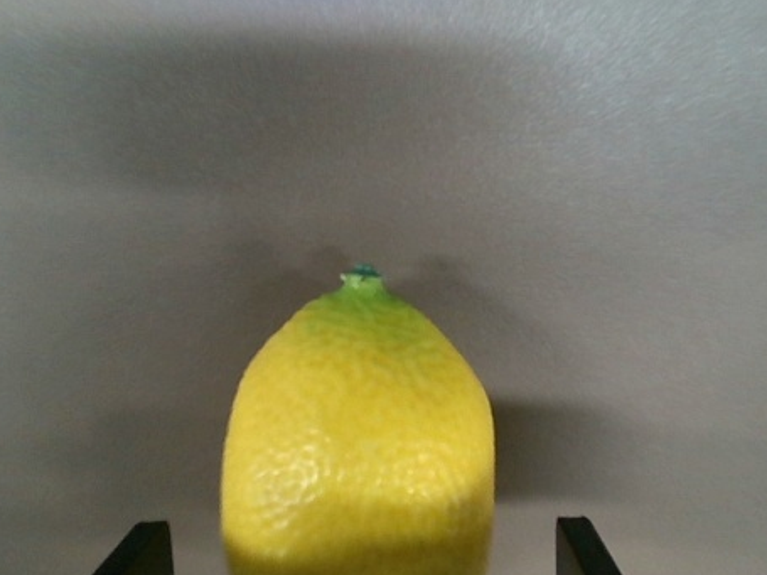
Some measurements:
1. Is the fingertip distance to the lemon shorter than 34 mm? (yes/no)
No
